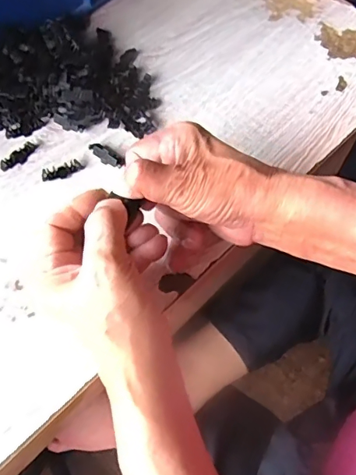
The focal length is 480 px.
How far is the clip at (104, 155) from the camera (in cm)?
42.2
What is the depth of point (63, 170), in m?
0.42
